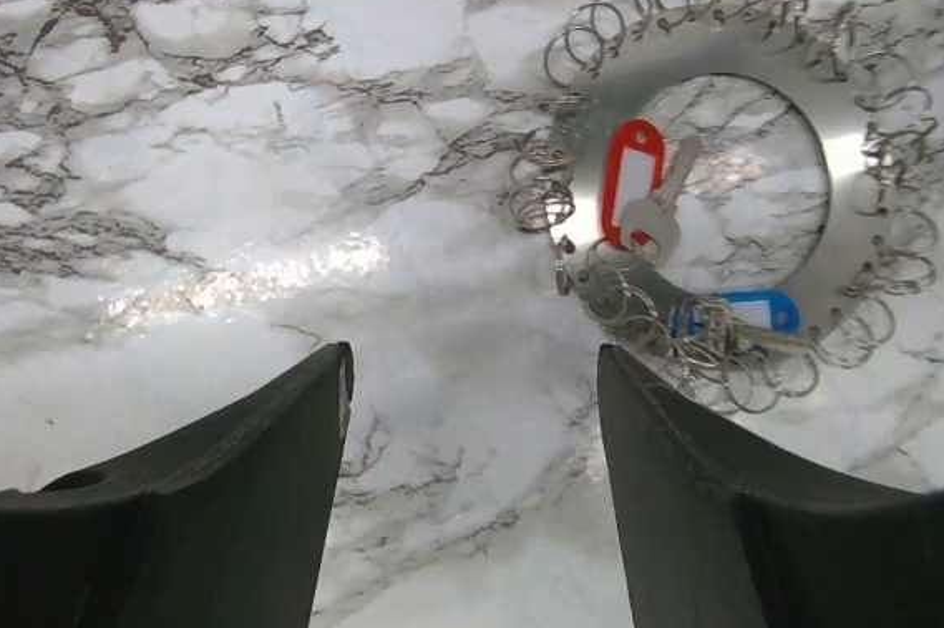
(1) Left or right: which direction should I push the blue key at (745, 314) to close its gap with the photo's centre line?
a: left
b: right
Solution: a
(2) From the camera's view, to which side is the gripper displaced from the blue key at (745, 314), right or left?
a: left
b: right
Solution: a
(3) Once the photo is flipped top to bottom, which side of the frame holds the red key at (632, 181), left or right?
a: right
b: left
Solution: a
